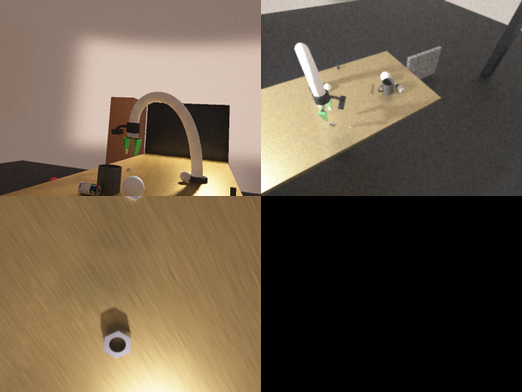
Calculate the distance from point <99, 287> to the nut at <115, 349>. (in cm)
4.8
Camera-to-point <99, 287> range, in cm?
17.7
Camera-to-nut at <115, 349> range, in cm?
18.5
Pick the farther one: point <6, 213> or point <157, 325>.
point <157, 325>
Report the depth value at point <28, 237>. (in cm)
16.6
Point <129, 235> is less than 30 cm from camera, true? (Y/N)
Y
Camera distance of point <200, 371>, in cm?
19.9
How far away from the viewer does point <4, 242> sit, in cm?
16.6
